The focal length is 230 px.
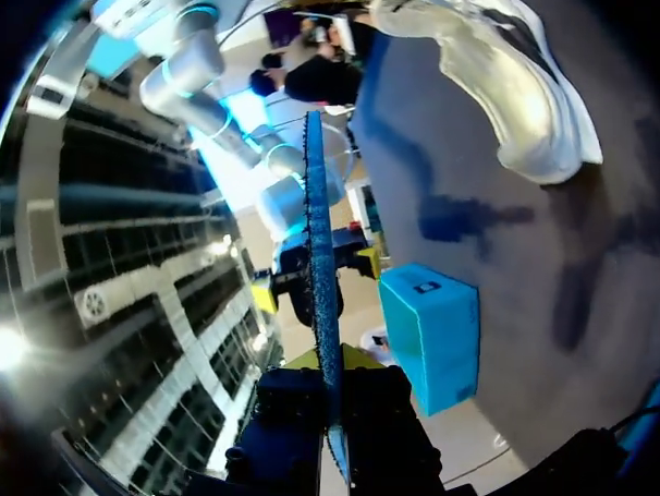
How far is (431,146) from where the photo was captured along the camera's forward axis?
412mm

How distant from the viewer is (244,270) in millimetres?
6692

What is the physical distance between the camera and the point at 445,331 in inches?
15.12

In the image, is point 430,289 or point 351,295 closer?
point 430,289

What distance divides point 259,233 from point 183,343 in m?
3.350

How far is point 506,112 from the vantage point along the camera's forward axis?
0.137 meters

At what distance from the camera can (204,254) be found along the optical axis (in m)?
5.160

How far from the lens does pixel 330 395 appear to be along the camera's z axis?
2.67 inches

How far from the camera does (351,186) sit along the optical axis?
1800 millimetres

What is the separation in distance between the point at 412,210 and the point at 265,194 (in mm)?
416

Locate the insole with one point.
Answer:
(319,273)

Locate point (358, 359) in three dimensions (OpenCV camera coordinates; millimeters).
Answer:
(12, 47, 88)

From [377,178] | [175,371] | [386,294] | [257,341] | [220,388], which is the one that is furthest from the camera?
[257,341]

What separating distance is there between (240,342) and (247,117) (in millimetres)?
5654

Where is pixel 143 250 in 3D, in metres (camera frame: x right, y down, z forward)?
(-3.670, 0.004, 3.426)

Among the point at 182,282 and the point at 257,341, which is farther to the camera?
the point at 257,341

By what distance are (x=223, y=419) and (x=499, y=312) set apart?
18.960 ft

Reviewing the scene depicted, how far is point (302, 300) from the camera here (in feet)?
0.943
